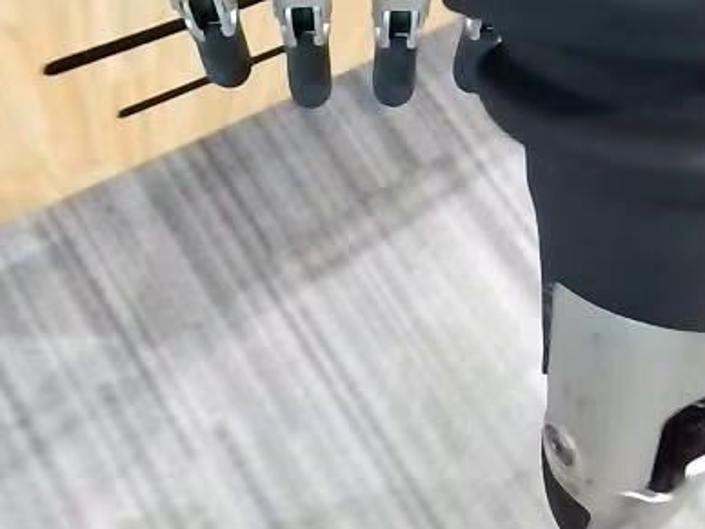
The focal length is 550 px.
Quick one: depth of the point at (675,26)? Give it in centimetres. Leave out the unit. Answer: 4.3
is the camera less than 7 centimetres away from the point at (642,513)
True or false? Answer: False.
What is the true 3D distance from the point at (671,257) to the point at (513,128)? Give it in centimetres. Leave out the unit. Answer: 2.3
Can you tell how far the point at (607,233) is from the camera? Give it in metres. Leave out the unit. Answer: 0.063
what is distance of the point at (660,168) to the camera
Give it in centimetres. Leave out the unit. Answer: 5.3
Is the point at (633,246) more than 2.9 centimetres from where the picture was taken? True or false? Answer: True.
